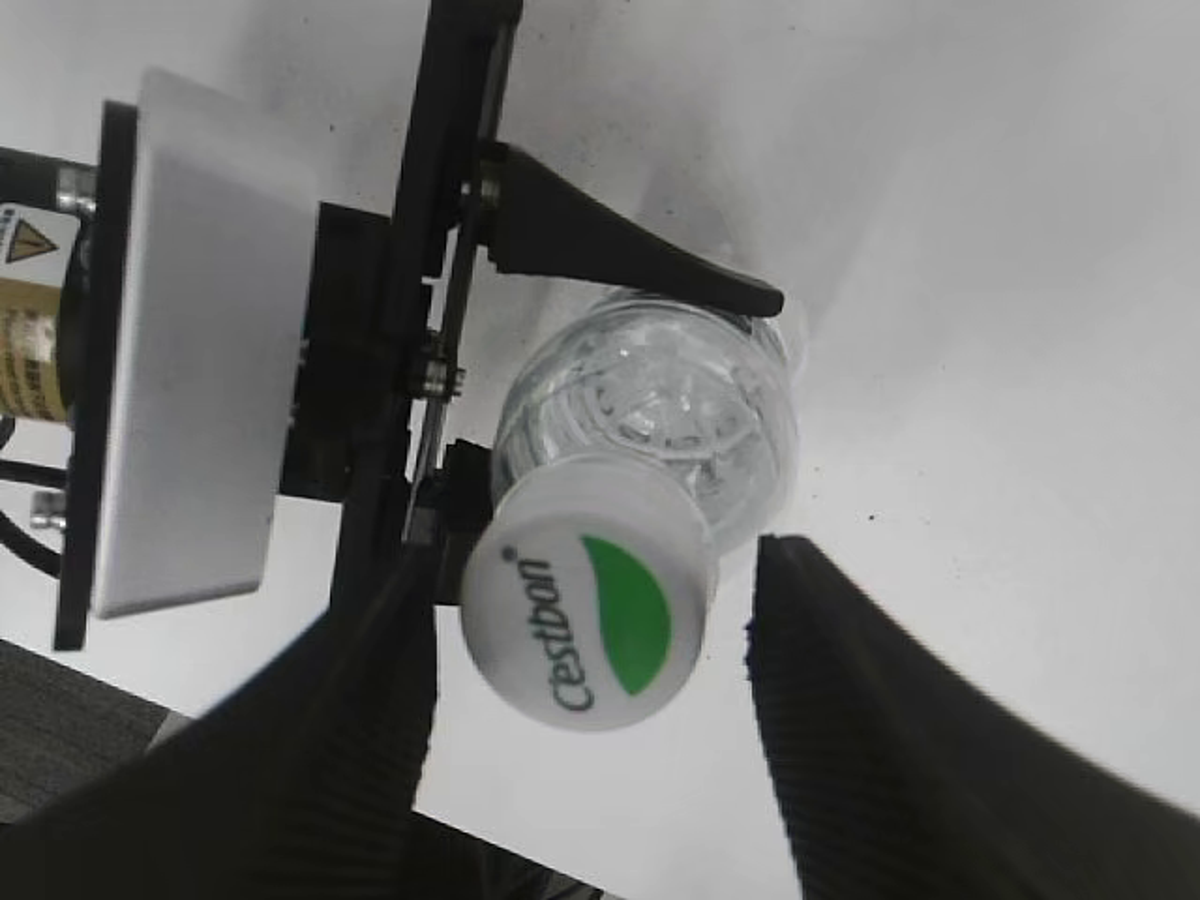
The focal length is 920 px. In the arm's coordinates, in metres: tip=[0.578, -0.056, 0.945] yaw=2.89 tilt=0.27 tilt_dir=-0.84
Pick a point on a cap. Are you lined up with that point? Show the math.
Cap: at (585, 621)
Where the gripper would land: (595, 609)
Offset right in the picture ≈ 0.001 m
Offset up in the picture ≈ 0.007 m
Picture right, in the arm's axes = (cos(yaw), sin(yaw)) = (cos(2.89), sin(2.89)) = (-0.969, 0.249)
Picture up, in the arm's axes = (-sin(yaw), cos(yaw)) = (-0.249, -0.969)
Move = offset right * picture right + offset up * picture up = 0.001 * (-0.969, 0.249) + 0.007 * (-0.249, -0.969) = (-0.003, -0.007) m
New position = tip + move = (0.578, -0.056) + (-0.003, -0.007) = (0.575, -0.063) m
Distance to move = sqrt((-0.003)^2 + (-0.007)^2) = 0.008 m
Lined up (within 0.02 m)? 0.008 < 0.02, so yes
